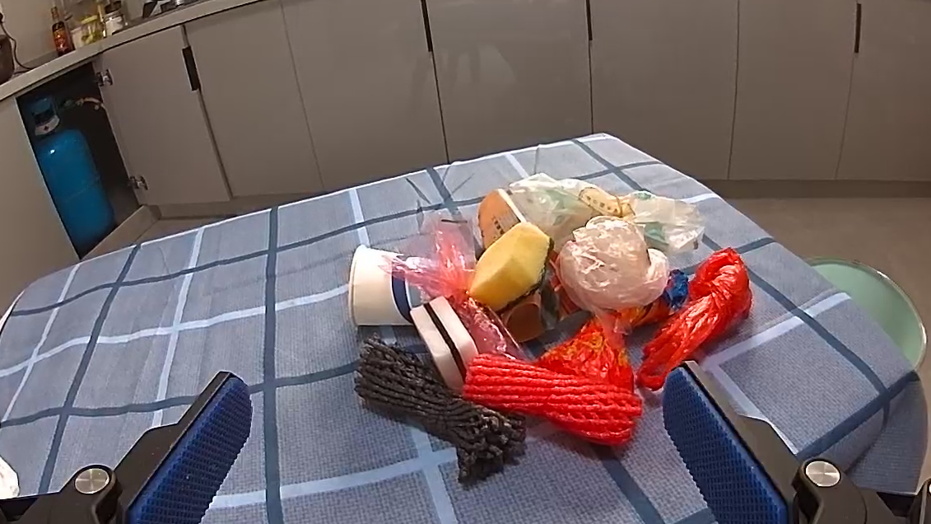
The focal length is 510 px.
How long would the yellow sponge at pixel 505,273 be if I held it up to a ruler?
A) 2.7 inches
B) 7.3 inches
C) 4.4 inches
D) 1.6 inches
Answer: A
